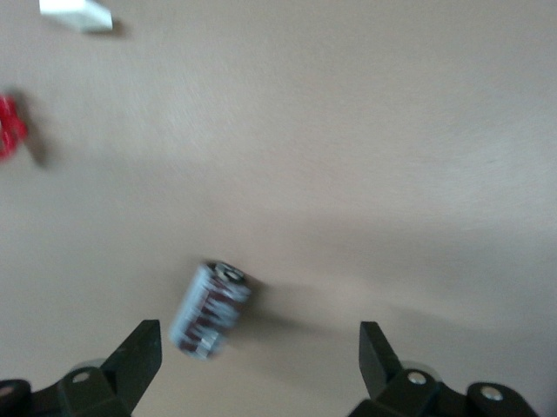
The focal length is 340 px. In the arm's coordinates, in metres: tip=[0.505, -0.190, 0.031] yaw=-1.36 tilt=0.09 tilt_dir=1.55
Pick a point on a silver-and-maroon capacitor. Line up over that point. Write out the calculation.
Silver-and-maroon capacitor: pixel (211, 310)
Going straight down, the gripper lands at: (270, 310)
Offset right in the image ≈ -0.028 m
Offset up in the image ≈ 0.010 m
Image right, in the arm's axes = (cos(yaw), sin(yaw)) = (cos(-1.36), sin(-1.36)) = (0.209, -0.978)
Image up, in the arm's axes = (-sin(yaw), cos(yaw)) = (0.978, 0.209)
Move = offset right × image right + offset up × image up = -0.028 × (0.209, -0.978) + 0.010 × (0.978, 0.209) = (0.004, 0.029) m
Target = tip + move = (0.505, -0.190) + (0.004, 0.029) = (0.509, -0.161) m
Length of the move = √(0.004² + 0.029²) = 0.029 m
Already lined up (within 0.02 m)? 0.029 ≥ 0.02, so no
